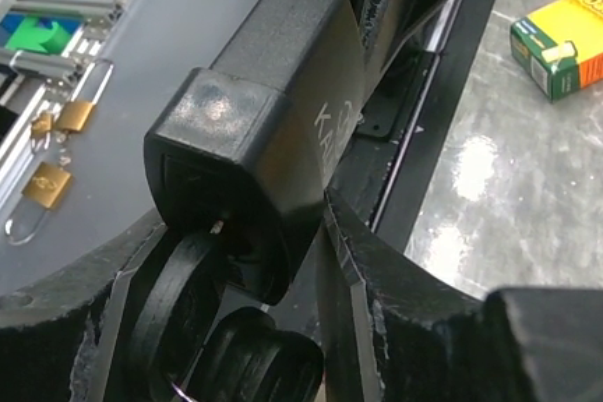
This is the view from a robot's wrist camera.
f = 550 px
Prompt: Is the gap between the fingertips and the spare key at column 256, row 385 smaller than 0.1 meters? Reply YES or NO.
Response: YES

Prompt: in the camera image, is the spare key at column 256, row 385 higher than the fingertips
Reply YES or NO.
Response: NO

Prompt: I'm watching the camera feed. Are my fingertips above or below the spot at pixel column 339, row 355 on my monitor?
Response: above

